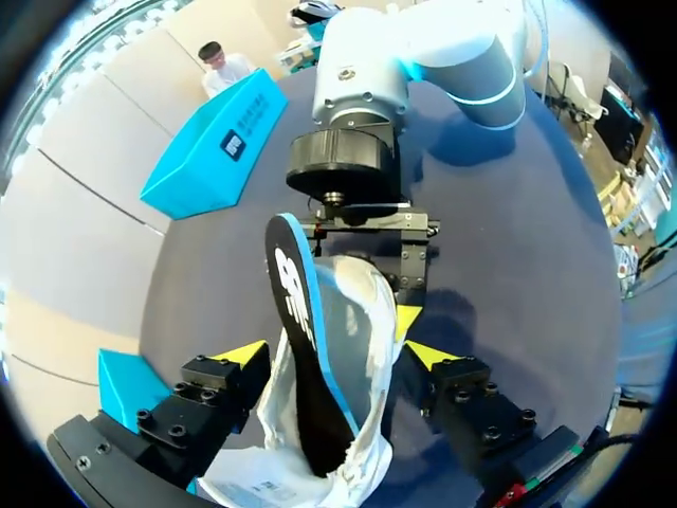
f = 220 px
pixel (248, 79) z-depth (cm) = 42.7
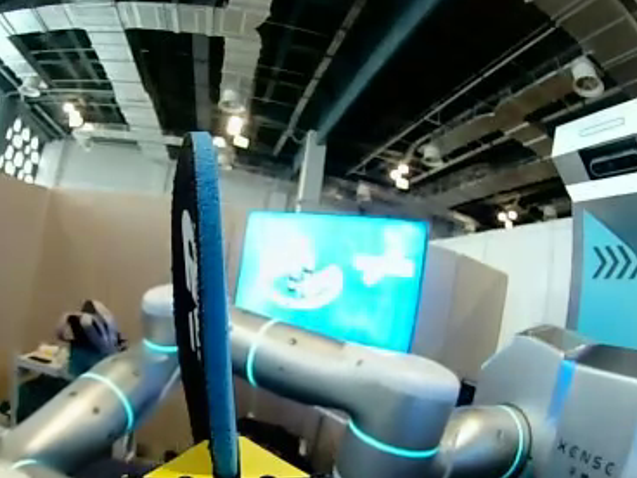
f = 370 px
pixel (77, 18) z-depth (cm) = 344.0
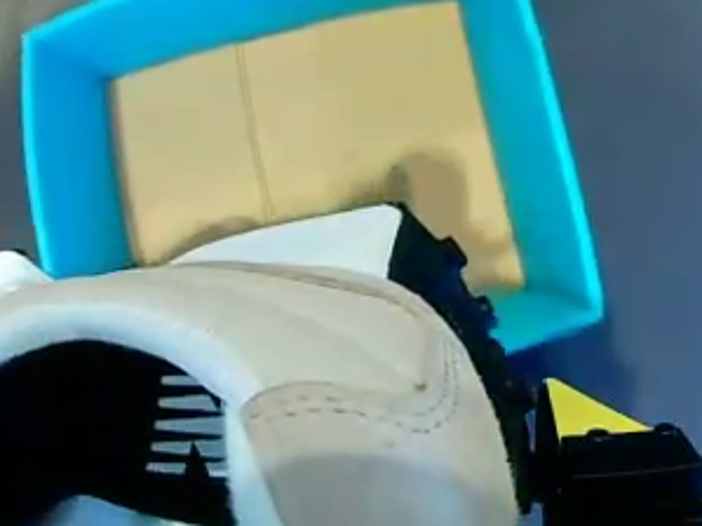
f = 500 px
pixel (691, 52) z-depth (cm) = 41.9
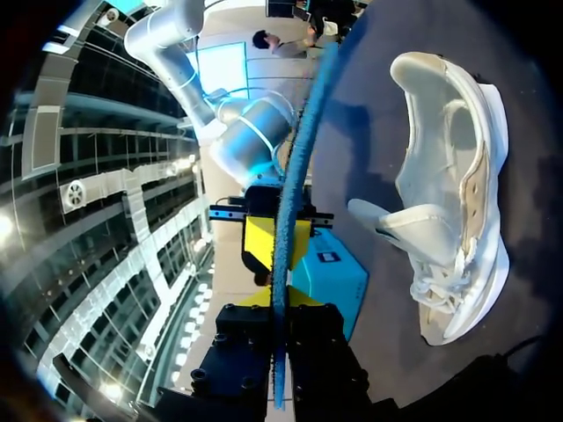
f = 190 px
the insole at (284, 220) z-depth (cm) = 6.9
